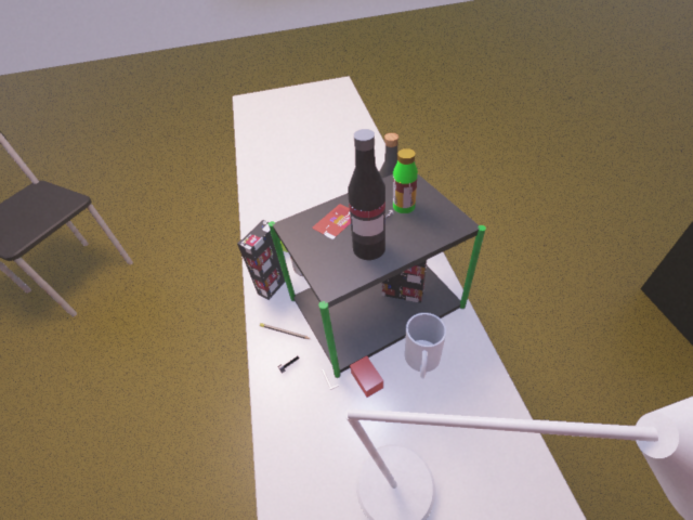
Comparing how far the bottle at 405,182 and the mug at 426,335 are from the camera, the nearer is the bottle.
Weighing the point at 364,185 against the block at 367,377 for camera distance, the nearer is the point at 364,185.
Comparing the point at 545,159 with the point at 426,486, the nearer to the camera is the point at 426,486.
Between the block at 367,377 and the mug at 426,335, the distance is 161 millimetres.
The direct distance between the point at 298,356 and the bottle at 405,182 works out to 431 millimetres.
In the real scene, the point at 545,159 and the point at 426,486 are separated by 2490 millimetres, point to point.
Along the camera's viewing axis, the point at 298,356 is 861 millimetres out.
